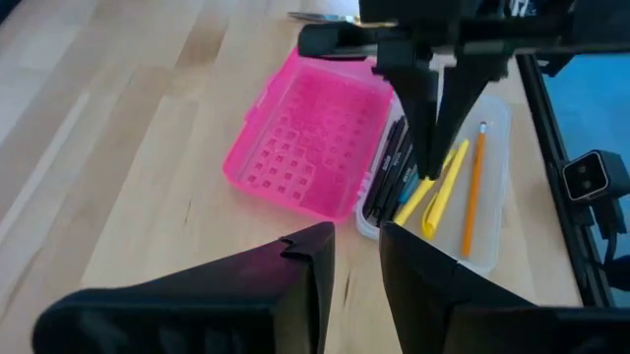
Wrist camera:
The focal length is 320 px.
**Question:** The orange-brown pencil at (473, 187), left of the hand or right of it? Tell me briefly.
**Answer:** Right, as far as I can tell.

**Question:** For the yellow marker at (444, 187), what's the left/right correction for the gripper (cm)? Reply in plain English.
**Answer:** Roughly 11.9 cm to the right for the yellow marker at (444, 187).

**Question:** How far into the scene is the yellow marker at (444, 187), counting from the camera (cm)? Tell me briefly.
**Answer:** Roughly 32.6 cm.

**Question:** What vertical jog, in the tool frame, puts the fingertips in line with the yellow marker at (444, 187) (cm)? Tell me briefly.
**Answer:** It's 6.3 cm down.

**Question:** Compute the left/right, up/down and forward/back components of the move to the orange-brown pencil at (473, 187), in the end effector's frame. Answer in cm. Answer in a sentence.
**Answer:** The gripper should go 15.6 cm to the right, 6.8 cm down and 22.1 cm forward.

